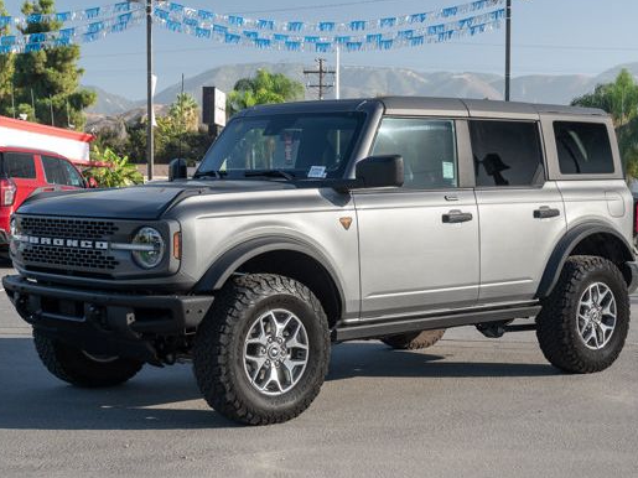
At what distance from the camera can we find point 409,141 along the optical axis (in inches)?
273

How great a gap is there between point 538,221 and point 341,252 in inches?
72.8

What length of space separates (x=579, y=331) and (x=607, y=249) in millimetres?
938

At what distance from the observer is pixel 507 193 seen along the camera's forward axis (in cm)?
734

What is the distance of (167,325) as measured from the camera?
5663 mm

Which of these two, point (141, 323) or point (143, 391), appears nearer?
point (141, 323)

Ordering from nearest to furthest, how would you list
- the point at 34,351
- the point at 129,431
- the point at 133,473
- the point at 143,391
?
the point at 133,473 → the point at 129,431 → the point at 143,391 → the point at 34,351

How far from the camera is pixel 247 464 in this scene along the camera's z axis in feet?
16.9

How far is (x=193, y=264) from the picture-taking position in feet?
18.8

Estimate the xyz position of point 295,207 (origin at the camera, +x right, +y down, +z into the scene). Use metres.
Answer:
(-0.14, -0.19, 6.18)

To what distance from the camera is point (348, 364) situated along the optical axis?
326 inches

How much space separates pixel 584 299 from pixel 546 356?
511 millimetres

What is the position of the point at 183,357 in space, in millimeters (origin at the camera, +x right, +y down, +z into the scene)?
(-804, 704, 6129)

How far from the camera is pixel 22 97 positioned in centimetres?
7675

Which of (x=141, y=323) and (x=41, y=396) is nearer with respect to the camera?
(x=141, y=323)

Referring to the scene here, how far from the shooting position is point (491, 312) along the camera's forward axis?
7.27 meters

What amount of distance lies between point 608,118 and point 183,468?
4.97 meters

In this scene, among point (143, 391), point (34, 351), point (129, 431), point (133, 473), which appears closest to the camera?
point (133, 473)

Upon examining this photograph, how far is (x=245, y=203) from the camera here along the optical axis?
600 cm

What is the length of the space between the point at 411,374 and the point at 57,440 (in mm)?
3015

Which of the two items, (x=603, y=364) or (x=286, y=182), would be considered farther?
(x=603, y=364)

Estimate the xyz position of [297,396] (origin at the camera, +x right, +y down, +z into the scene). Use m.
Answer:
(-0.12, 0.93, 6.08)

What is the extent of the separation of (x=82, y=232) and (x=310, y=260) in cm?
137
